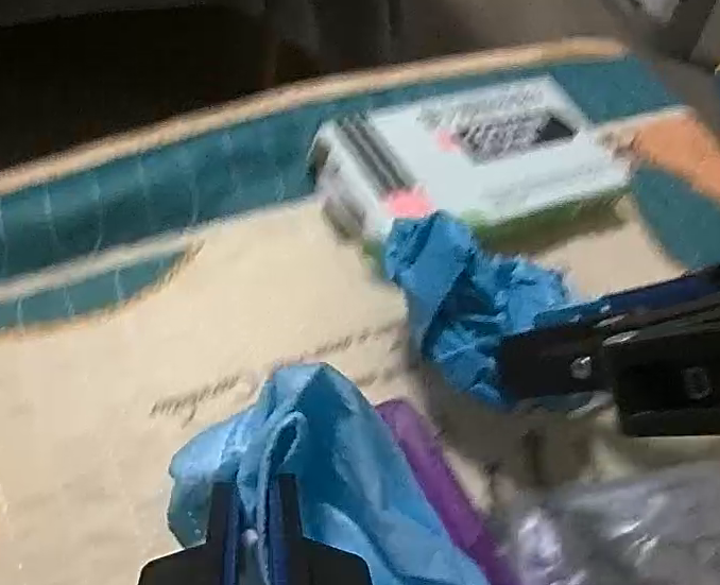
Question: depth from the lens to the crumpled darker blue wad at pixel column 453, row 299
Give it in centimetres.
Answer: 19.4 centimetres

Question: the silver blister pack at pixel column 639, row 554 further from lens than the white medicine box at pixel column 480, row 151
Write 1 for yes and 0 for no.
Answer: 0

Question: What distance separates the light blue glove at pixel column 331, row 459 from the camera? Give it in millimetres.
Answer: 126 millimetres

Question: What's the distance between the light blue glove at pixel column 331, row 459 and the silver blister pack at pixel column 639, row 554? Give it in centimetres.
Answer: 13.3 centimetres

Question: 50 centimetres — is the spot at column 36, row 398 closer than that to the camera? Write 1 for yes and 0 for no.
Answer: 1

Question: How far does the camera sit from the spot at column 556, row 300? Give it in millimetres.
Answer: 196 millimetres

